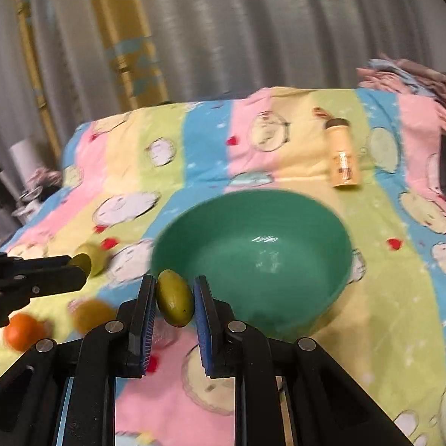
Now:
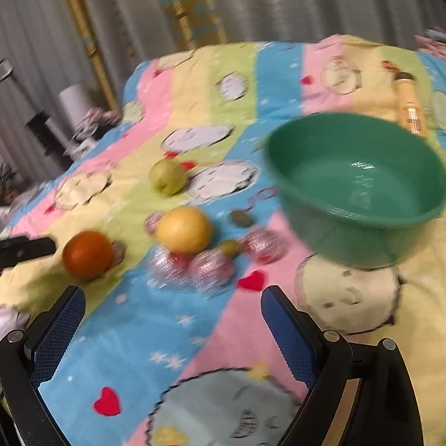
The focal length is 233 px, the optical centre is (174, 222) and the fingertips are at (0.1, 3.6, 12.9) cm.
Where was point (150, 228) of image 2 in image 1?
[71, 312]
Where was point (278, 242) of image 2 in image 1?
[167, 332]
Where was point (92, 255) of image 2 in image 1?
[24, 336]
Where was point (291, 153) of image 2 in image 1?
[194, 236]
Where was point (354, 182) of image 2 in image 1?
[259, 257]
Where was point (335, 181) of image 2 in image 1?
[240, 258]
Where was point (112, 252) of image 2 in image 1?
[44, 330]
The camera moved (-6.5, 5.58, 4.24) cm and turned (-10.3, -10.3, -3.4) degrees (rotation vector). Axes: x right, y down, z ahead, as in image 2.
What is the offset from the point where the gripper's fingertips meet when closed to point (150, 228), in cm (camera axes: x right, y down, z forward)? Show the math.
In image 1: (71, 312)
Lens distortion: too large to triangulate
Depth by eye ≈ 27.1 cm
Right of the camera = (x − centre x) × depth / focal length = (150 − 174) × 27.1 / 233 = -2.8 cm
Down from the camera = (y − centre y) × depth / focal length = (228 − 222) × 27.1 / 233 = 0.7 cm
From the fingertips = (right, down, depth) − fingertips = (-2.8, 0.7, 27.1) − (0.1, 3.6, 12.9) = (-2.9, -2.9, 14.2) cm
Between the fingers? no
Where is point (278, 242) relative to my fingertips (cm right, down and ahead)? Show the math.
In image 1: (167, 332)
Lens distortion: too large to triangulate
Depth by eye ≈ 19.6 cm
Right of the camera ≈ 9.4 cm
Down from the camera ≈ 1.7 cm
From the fingertips = (right, down, depth) − fingertips = (9.4, 1.7, 19.6) − (0.1, 3.6, 12.9) = (9.3, -1.9, 6.7) cm
Between the fingers? no
